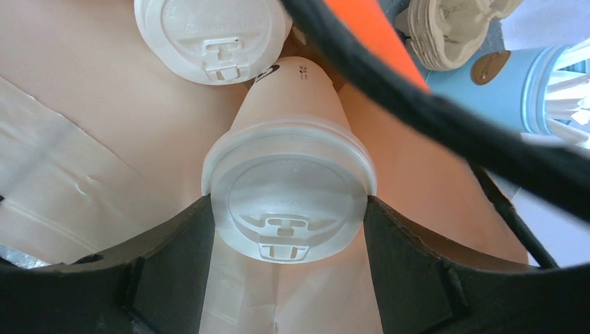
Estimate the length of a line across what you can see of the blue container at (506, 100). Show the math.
Actual span: about 15.0 cm
Edge pixels: (427, 76), (546, 89)
Span in the image = sqrt((546 - 427)^2 + (89 - 76)^2) = 120 px
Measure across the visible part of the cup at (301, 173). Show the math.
Actual span: about 7.3 cm
Edge pixels: (231, 128), (363, 214)
Span in the image = sqrt((363 - 231)^2 + (214 - 128)^2) = 158 px
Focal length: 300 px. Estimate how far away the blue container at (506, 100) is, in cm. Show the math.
Depth = focal length * actual span / span in the image = 300 * 15.0 / 120 = 37.5 cm
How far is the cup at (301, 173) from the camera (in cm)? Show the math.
Depth = focal length * actual span / span in the image = 300 * 7.3 / 158 = 13.9 cm
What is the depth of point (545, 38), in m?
0.513
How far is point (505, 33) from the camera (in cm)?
53.6
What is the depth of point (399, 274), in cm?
9.8
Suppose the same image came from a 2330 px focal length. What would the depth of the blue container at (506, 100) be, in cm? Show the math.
Depth = focal length * actual span / span in the image = 2330 * 15.0 / 120 = 291.2 cm
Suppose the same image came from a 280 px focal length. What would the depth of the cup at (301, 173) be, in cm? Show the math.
Depth = focal length * actual span / span in the image = 280 * 7.3 / 158 = 12.9 cm
